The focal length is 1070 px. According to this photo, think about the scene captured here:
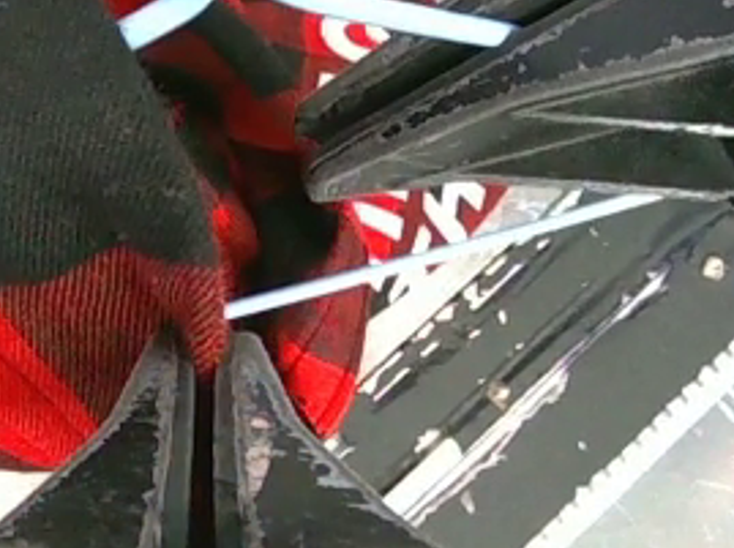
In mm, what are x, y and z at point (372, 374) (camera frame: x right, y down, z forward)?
(1, 47, 512)

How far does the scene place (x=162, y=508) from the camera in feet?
0.281

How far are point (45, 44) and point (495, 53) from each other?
0.069 meters

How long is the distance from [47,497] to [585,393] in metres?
0.473

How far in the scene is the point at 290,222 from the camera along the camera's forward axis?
0.192 metres

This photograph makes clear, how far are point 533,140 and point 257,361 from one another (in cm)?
7.9

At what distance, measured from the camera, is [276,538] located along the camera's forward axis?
0.260 ft

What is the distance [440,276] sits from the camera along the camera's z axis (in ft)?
1.702

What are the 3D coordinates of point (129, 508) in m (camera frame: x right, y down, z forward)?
(-0.019, 0.019, 0.085)

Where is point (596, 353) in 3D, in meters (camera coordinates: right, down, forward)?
(0.109, 0.038, 0.540)

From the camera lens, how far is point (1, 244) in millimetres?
131

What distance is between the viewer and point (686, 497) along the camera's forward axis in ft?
1.822

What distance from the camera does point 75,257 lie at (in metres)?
0.131

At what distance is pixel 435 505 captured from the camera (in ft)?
1.707

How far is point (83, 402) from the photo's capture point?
0.473 feet

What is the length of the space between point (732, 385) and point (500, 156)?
41.1 centimetres
